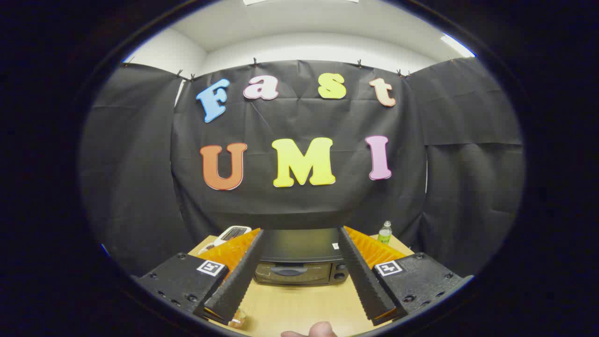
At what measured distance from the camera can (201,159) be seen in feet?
2.577

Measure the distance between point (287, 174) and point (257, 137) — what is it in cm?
30.6

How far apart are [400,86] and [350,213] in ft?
4.168

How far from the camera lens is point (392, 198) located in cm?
86.0

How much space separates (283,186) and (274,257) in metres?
0.491

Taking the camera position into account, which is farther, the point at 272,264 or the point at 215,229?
the point at 215,229

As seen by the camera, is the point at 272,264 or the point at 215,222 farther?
the point at 215,222

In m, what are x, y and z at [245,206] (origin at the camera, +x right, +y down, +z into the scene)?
(-0.332, 0.231, 0.792)

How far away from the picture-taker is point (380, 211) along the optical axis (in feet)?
2.802

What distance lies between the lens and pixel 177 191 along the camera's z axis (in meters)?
0.732

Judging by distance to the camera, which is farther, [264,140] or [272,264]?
[264,140]

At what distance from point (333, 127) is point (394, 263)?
0.907 m

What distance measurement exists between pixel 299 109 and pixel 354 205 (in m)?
0.751

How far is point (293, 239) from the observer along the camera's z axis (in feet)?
1.626

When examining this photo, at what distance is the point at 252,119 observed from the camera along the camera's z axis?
831mm

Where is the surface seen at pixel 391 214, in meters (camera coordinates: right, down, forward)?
(0.598, 0.337, 0.856)

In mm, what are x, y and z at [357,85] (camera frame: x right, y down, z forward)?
(400, -732, 898)

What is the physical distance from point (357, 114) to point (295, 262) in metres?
0.981

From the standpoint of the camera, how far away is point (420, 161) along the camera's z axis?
870 millimetres

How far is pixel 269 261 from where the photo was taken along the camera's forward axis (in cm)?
35.4

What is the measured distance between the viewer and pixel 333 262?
0.351 metres
